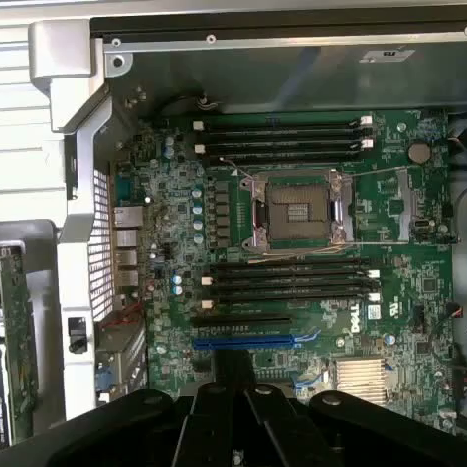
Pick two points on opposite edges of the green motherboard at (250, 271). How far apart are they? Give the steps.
Actual size ≈ 28.6 cm
Edge pixels: (138, 272), (452, 271)
Size in the image = √((452 - 138)² + (272 - 271)²) = 314 px
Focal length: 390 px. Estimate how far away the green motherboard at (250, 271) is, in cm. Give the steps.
Depth = focal length × actual size / size in the image = 390 × 28.6 / 314 = 35.5 cm
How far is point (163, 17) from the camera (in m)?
0.205
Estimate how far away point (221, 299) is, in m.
0.355
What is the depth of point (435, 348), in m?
0.357
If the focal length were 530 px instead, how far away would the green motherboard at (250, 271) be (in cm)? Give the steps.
Depth = focal length × actual size / size in the image = 530 × 28.6 / 314 = 48.3 cm
